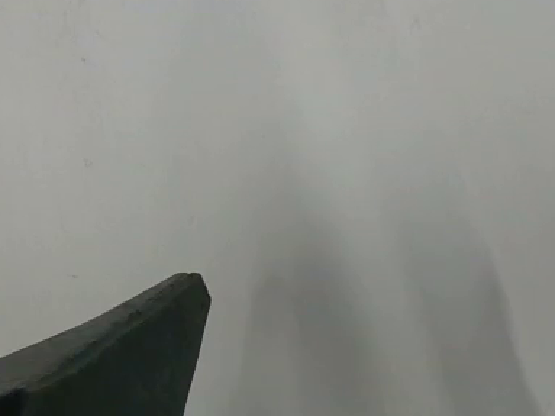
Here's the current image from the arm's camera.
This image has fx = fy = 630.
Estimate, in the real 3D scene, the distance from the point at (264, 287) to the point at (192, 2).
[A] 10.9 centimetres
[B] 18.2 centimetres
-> A
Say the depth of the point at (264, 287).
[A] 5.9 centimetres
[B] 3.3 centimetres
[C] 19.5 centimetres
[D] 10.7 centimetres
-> C
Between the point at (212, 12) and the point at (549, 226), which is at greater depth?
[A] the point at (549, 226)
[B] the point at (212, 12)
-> B
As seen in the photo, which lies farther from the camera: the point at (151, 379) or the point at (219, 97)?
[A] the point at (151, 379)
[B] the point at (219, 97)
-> B
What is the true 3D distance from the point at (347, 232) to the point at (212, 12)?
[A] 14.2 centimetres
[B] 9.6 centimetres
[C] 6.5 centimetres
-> B
